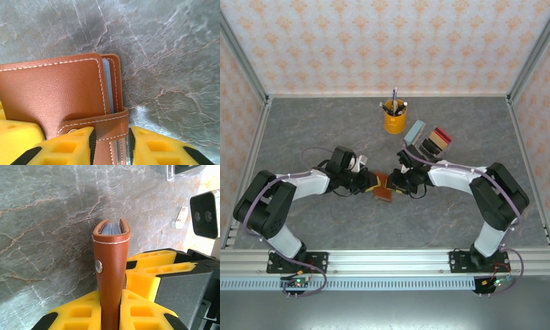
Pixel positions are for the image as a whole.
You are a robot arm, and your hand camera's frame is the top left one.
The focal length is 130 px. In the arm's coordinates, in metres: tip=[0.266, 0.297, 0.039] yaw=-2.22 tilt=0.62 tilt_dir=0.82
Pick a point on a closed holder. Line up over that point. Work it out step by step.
Closed holder: pixel (51, 93)
Going straight down, the gripper lands at: (111, 132)
Error right in the image ~ -0.032 m
Error up in the image ~ 0.030 m
Image right, in the arm's axes = (cos(yaw), sin(yaw)) = (cos(-2.22), sin(-2.22)) = (-0.605, -0.797)
Image up, in the arm's axes = (-sin(yaw), cos(yaw)) = (0.797, -0.605)
Move = error right * image right + error up * image up = -0.032 * (-0.605, -0.797) + 0.030 * (0.797, -0.605) = (0.043, 0.007) m
Goal = tip + move = (0.266, 0.297) + (0.043, 0.007) = (0.309, 0.304) m
Distance to move = sqrt(0.043**2 + 0.007**2) = 0.044 m
Lined up before moving (within 0.02 m)? 0.044 >= 0.02, so no
